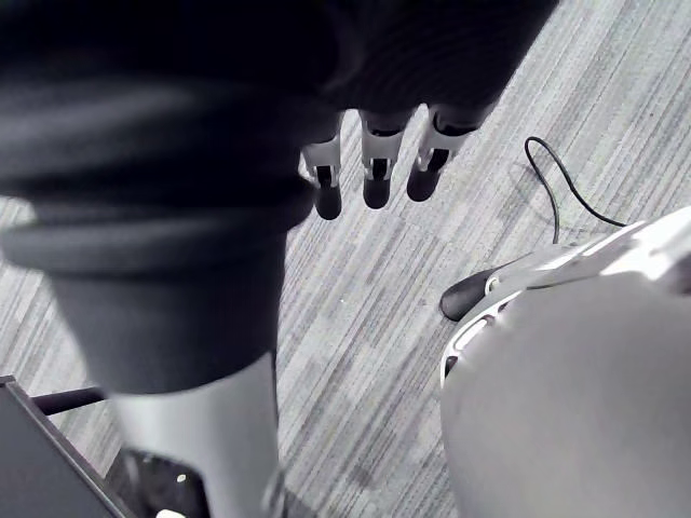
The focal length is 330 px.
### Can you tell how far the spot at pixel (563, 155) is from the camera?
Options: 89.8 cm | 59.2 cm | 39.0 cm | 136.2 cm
59.2 cm

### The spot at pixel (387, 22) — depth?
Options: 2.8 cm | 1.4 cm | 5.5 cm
5.5 cm

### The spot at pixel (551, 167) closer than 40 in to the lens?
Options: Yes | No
Yes

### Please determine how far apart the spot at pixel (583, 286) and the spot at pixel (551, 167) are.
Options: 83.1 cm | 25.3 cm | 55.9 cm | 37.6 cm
55.9 cm

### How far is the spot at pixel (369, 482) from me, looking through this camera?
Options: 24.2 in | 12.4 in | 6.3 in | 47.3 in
24.2 in

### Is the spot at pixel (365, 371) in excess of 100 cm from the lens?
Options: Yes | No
No

